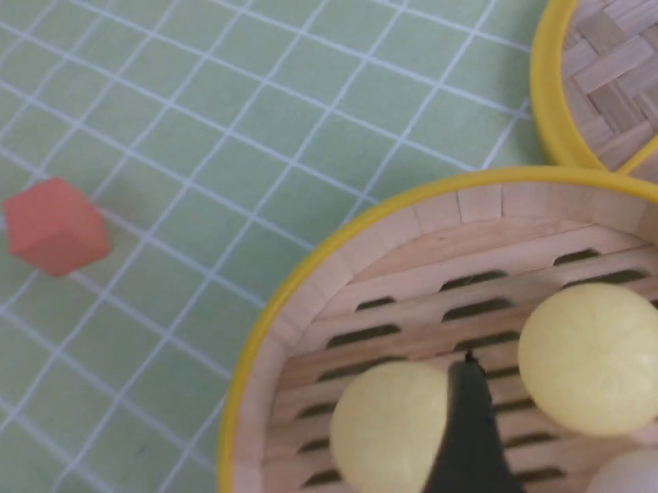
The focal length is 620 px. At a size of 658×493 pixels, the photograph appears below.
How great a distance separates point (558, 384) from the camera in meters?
0.213

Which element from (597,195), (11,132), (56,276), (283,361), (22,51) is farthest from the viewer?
(22,51)

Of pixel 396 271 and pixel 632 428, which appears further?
pixel 396 271

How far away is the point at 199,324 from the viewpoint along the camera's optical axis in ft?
1.070

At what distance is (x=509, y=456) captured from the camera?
230 millimetres

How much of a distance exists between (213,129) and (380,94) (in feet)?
0.337

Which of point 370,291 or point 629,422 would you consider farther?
point 370,291

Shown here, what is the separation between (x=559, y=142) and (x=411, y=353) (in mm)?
123

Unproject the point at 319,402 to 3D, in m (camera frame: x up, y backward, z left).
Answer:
(-0.065, -0.258, 0.004)

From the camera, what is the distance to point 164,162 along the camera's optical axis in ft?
1.239

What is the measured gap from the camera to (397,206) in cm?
24.9

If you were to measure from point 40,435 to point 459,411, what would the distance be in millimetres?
296

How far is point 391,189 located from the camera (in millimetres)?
325

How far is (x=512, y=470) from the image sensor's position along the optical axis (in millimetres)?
228

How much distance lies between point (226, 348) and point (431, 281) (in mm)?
114

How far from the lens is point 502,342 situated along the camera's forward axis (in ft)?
0.813

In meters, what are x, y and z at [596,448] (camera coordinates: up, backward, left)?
(-0.074, -0.223, -0.098)
